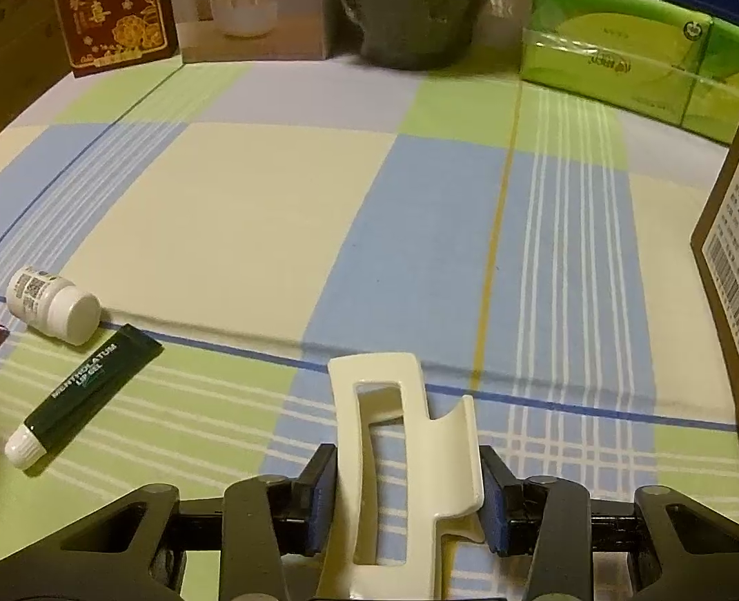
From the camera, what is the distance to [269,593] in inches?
2.33

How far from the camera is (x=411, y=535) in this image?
12.4cm

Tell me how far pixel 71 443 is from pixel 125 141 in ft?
0.750

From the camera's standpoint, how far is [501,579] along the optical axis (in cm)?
13.5

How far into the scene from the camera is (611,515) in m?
0.082

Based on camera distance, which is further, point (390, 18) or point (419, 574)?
point (390, 18)

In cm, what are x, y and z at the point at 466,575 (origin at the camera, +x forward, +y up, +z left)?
(13.6, -8.1, -2.8)

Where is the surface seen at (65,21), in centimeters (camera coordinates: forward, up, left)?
(36.4, 25.9, 28.2)

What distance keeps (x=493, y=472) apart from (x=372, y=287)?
0.127 m

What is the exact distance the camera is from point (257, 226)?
0.254 metres

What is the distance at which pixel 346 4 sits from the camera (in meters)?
0.333

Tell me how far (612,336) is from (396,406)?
4.28 inches

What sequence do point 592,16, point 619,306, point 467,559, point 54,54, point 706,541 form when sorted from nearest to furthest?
point 706,541
point 467,559
point 619,306
point 592,16
point 54,54

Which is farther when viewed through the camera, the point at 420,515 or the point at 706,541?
the point at 420,515

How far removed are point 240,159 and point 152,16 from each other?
0.223 metres

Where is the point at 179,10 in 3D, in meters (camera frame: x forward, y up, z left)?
(0.365, 0.245, 0.162)

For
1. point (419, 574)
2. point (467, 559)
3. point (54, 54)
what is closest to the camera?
point (419, 574)

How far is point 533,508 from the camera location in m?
0.092

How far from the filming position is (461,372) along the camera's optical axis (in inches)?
7.67

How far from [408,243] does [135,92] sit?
29.3 cm

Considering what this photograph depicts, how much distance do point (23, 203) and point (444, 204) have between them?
0.271m

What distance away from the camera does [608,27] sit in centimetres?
29.8

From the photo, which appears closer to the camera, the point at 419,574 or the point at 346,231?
the point at 419,574
